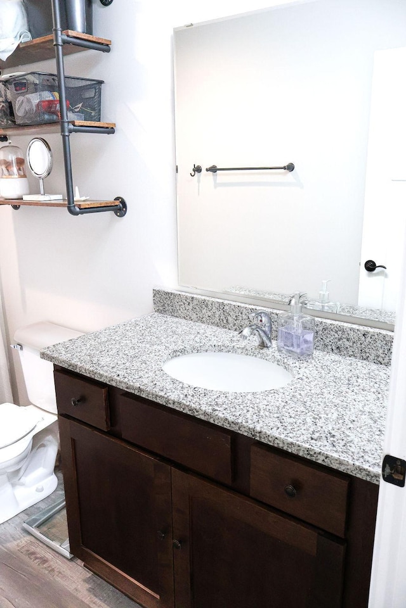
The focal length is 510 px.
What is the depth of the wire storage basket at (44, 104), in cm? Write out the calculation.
Opposite edges: (1, 83), (103, 83)
Physical size ~ 37.0 cm
Apparent size = 103 - 1 = 102 px
Distance = focal length * physical size / apparent size = 510 * 37.0 / 102 = 185.0 cm
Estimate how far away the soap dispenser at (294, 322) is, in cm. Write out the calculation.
Opposite edges: (298, 293), (295, 358)
Physical size ~ 19.4 cm
Apparent size = sqrt((298 - 295)**2 + (358 - 293)**2) = 65 px
Distance = focal length * physical size / apparent size = 510 * 19.4 / 65 = 152.2 cm
